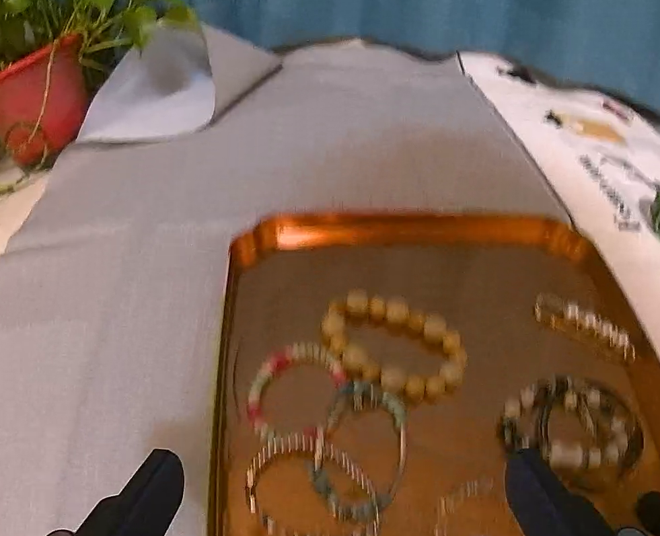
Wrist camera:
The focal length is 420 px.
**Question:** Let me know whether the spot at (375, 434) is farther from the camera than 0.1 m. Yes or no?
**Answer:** Yes.

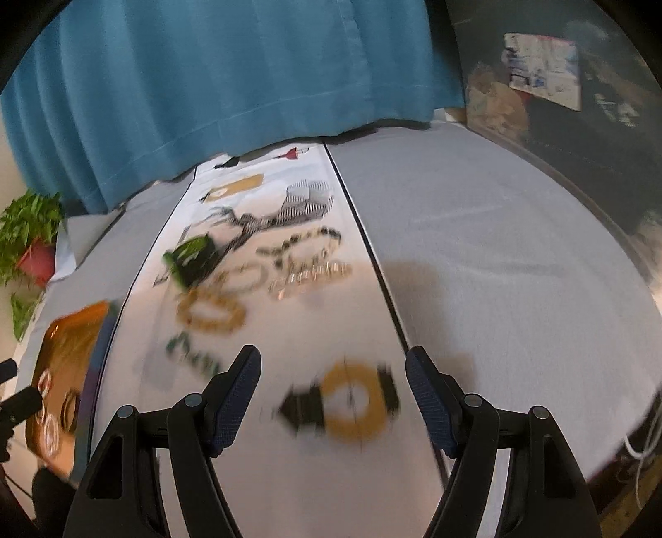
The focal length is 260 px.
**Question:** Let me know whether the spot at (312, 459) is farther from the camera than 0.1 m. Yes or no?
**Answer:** Yes.

